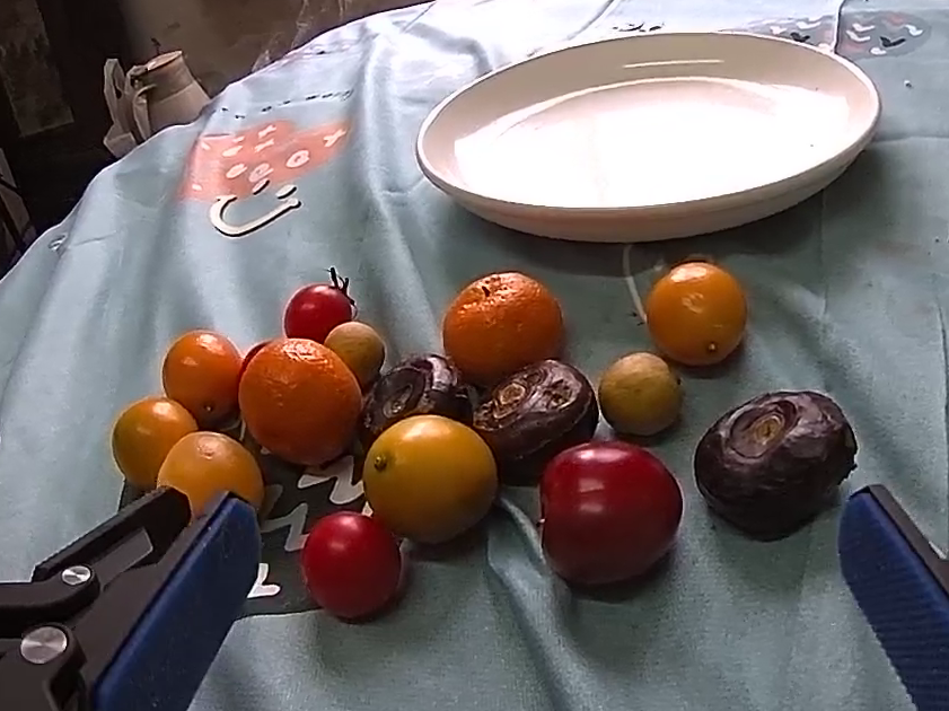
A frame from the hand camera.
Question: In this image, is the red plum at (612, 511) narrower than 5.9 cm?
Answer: Yes.

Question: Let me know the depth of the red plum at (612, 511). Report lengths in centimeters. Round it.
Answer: 17

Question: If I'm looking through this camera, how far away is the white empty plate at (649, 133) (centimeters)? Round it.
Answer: 39

